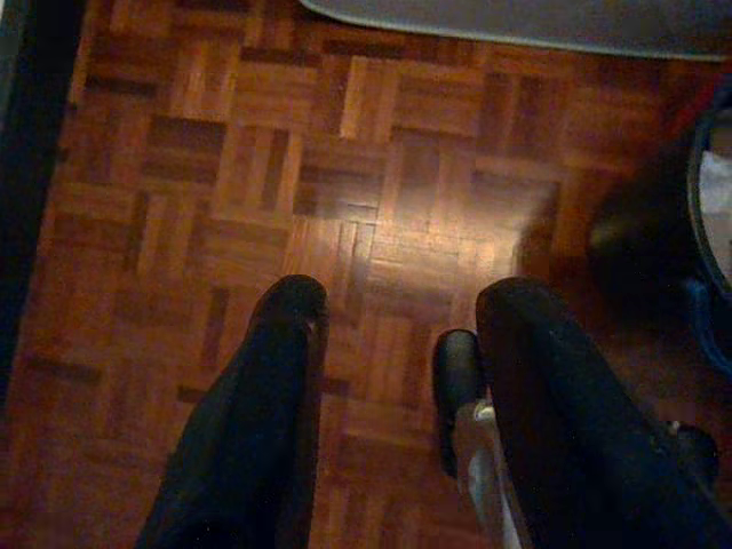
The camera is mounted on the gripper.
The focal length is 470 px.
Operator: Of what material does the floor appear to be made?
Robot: The floor appears to be made of wood.
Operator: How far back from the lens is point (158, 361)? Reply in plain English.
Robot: The distance between the camera and point (158, 361) comes out to 657 mm.
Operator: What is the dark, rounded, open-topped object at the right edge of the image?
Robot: It appears to be a bin.
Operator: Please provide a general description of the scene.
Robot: The image looks down on a reddish-brown floor laid in a patterned arrangement, with light reflecting near the centre. Two dark gripper fingers extend upward from the lower edge, and a dark object with a pale section lies near the right-hand finger. A dark rounded container stands at the right, and a pale surface with a rounded corner is visible along the top.
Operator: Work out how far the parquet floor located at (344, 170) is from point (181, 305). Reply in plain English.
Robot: Between the parquet floor located at (344, 170) and point (181, 305), the distance is 303 mm.
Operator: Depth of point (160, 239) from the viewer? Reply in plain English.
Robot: The camera is separated from point (160, 239) by 669 mm.
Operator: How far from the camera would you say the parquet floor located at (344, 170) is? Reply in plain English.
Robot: The distance from the camera to the parquet floor located at (344, 170) is 656 mm.
